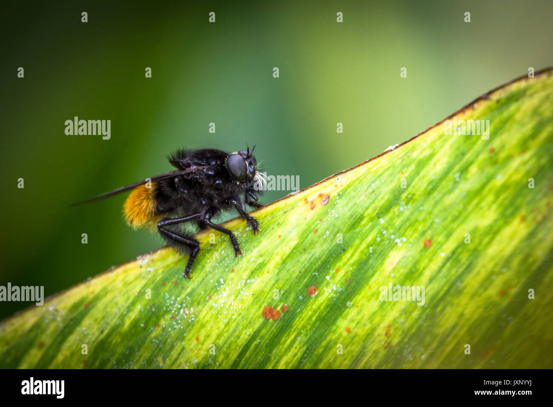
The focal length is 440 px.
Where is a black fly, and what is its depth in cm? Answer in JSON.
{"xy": [195, 197], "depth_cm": 5.5}
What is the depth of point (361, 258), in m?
0.034
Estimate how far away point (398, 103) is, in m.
0.051
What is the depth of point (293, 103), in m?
0.052
